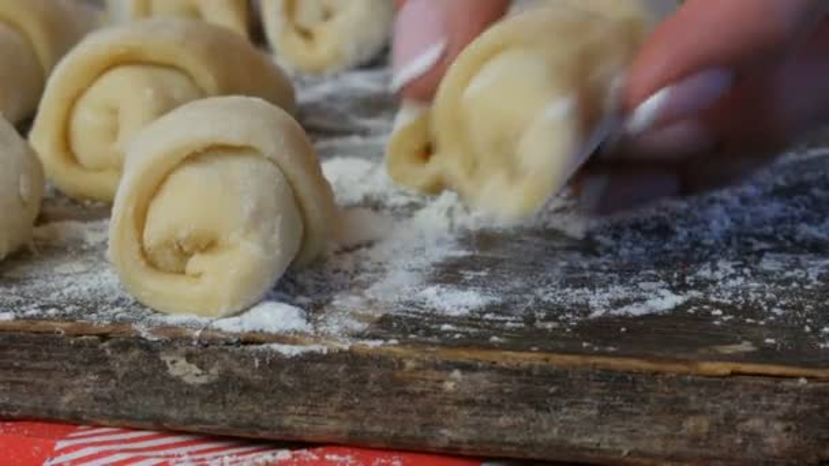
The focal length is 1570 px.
closer one? the spot at pixel [14, 57] / the raw dough roll at [138, 94]
A: the spot at pixel [14, 57]
B: the raw dough roll at [138, 94]
Answer:
B: the raw dough roll at [138, 94]
is the spot at pixel [769, 180] closer than 0.16 meters to the camera
A: No
B: Yes
Answer:
A: No
Depth to the spot at pixel [239, 123], please.
A: 0.246 meters
B: 0.653 meters
C: 0.400 meters
D: 1.064 meters
Answer:
A: 0.246 meters
Has the spot at pixel [184, 307] got more than 0.1 meters of space between it and the camera?
A: Yes
B: No
Answer:
A: Yes
What's the straight distance from the raw dough roll at [138, 94] over to the spot at pixel [184, 307]?
A: 0.089 meters
B: 0.128 meters
C: 0.062 meters
Answer:
C: 0.062 meters
